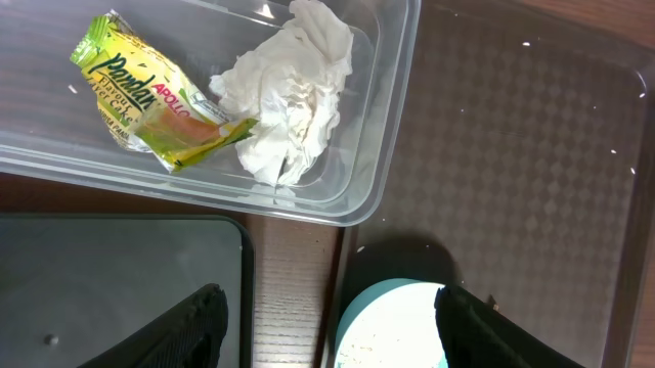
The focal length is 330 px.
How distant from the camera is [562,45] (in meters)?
0.30

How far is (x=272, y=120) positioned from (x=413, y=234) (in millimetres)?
151

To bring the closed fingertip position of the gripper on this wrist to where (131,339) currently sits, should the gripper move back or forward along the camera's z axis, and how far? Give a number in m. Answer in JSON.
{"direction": "back", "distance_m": 0.033}

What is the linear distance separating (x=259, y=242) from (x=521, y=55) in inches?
10.86

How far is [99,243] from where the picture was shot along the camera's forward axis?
0.23 m

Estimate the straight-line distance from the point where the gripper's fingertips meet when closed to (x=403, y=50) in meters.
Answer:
0.12

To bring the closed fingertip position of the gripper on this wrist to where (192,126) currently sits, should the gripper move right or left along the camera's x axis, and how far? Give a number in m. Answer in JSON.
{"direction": "left", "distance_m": 0.084}

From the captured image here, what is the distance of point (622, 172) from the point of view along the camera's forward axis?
320 millimetres

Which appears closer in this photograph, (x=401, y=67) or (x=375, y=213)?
(x=401, y=67)

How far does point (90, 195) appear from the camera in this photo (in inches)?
8.98

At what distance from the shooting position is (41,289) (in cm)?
22.2

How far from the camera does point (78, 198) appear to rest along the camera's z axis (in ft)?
0.74

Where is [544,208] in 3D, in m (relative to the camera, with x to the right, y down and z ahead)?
(0.197, 0.022, 0.303)

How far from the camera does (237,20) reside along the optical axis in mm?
241

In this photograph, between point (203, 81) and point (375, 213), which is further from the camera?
point (375, 213)

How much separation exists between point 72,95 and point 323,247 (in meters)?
0.21

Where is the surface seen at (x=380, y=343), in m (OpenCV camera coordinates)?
(0.040, 0.127, 0.262)

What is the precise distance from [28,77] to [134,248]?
13.2 centimetres

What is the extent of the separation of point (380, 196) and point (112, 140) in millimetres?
189

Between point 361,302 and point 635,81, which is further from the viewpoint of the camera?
point 635,81

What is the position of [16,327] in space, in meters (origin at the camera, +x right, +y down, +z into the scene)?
(-0.209, 0.096, 0.220)

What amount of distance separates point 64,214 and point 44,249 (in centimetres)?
2.7

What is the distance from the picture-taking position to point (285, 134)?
21.0cm

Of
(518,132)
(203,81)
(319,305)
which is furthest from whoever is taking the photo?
(518,132)

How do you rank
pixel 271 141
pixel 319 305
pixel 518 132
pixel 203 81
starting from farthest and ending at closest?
pixel 518 132
pixel 319 305
pixel 203 81
pixel 271 141

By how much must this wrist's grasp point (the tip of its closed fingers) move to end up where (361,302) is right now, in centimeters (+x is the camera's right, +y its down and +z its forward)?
(2.5, 5.6, 15.7)

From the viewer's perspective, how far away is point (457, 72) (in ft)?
0.92
